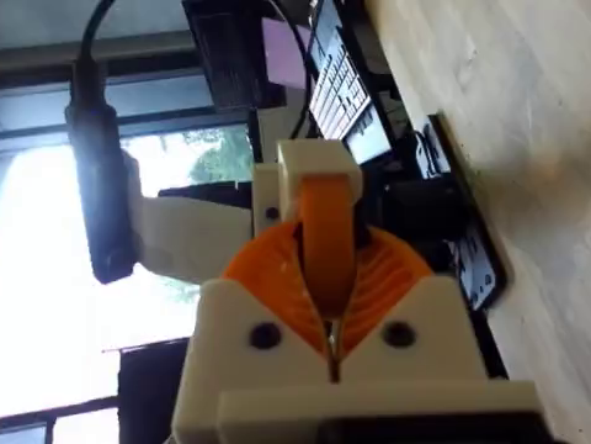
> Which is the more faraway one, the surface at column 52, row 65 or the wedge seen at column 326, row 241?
The surface at column 52, row 65.
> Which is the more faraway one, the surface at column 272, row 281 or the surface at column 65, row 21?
The surface at column 65, row 21.
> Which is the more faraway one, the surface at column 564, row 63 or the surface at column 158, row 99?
The surface at column 158, row 99.
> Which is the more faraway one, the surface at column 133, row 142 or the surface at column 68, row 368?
The surface at column 133, row 142.
